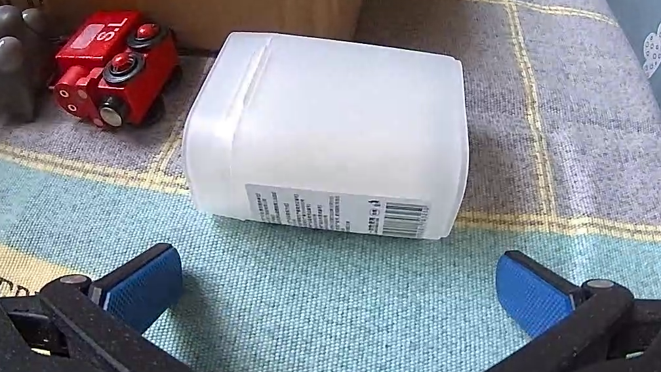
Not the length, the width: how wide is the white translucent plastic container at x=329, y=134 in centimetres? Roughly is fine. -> About 8 cm.
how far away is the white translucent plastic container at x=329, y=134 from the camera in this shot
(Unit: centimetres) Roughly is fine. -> About 14 cm.
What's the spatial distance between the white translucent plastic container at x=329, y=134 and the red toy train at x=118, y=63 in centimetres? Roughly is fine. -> About 9 cm.
